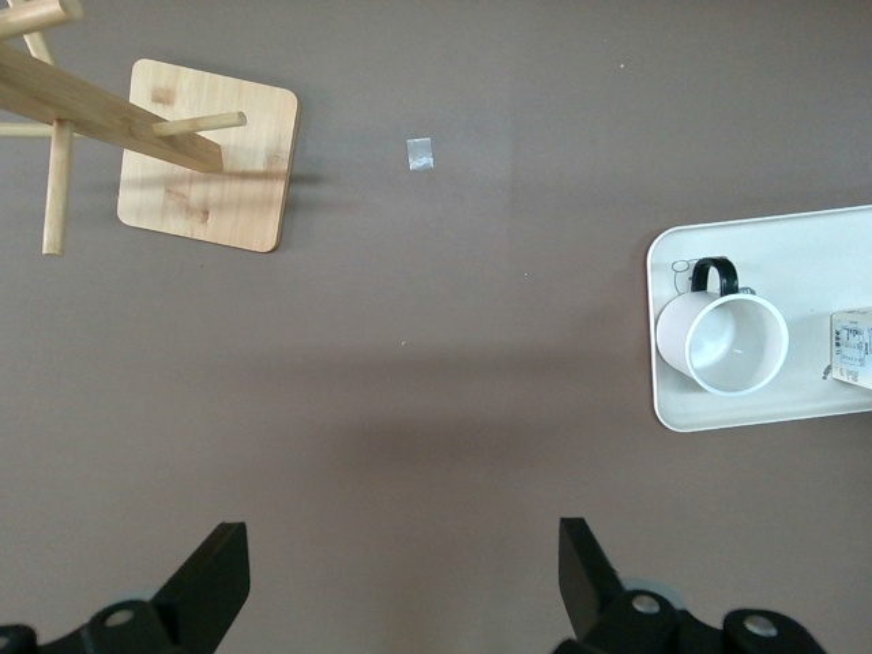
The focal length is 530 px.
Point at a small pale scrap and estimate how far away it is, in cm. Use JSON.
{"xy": [418, 149], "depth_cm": 52.4}
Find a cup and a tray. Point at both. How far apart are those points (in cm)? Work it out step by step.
Cup: at (725, 339), depth ≈ 55.8 cm
Tray: at (807, 262), depth ≈ 54.6 cm
Difference in the image plane ≈ 11.4 cm
Depth difference = 55.8 - 54.6 = 1.2 cm
Straight-line distance = √(difference in the image plane² + depth difference²) = √(11.4² + 1.2²) = 11.5 cm
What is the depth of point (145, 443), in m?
0.569
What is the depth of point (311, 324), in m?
0.550
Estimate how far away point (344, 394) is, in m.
0.562
